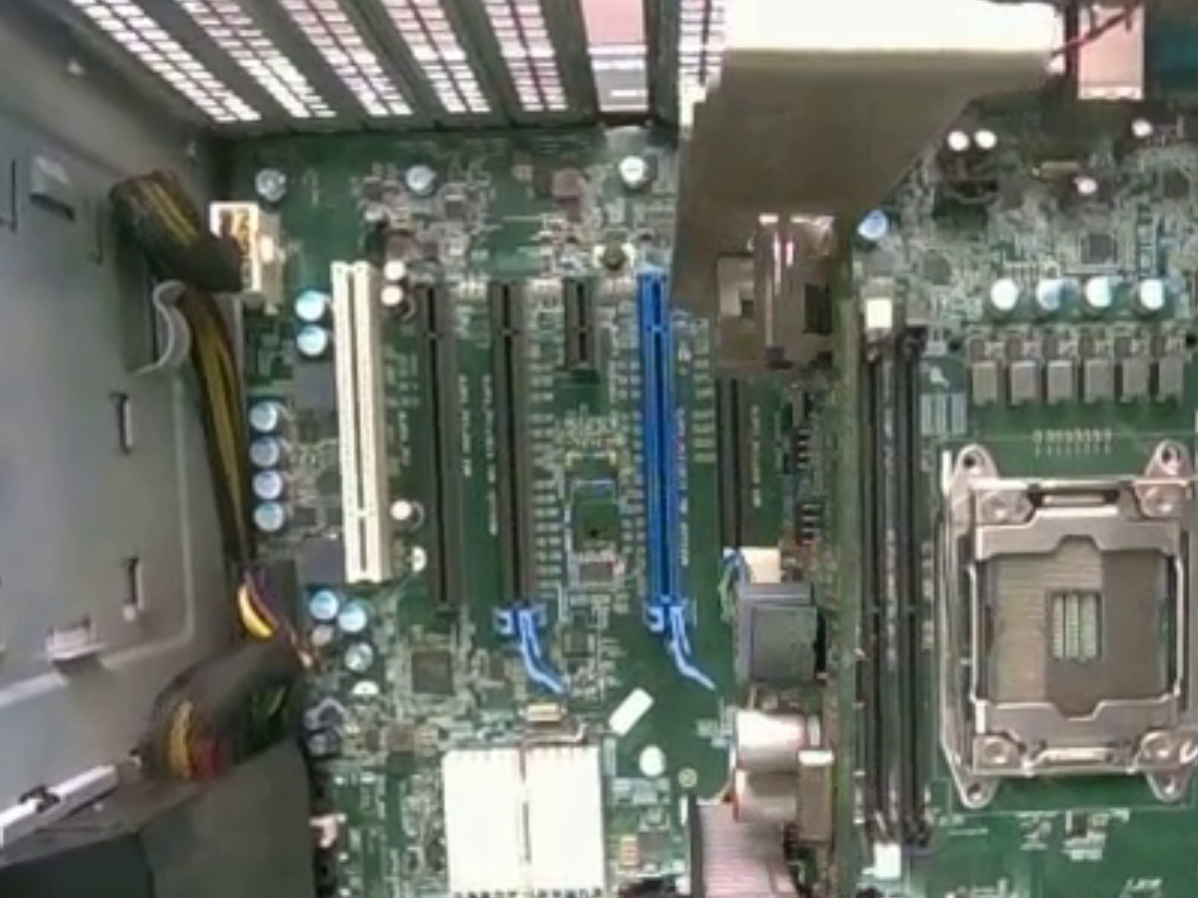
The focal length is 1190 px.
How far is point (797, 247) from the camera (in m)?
0.117
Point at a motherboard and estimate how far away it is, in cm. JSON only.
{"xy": [614, 557], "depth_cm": 33.3}
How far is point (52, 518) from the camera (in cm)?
24.0
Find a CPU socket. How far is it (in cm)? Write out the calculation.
Location: (1076, 614)
Edges: (1071, 480), (1076, 774)
Size in the image = √((1076 − 1071)² + (774 − 480)²) = 294 px
Physical size ≈ 8.3 cm
Depth = focal length × physical size ÷ size in the image = 1190 × 8.3 ÷ 294 = 33.6 cm
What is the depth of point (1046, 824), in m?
0.339
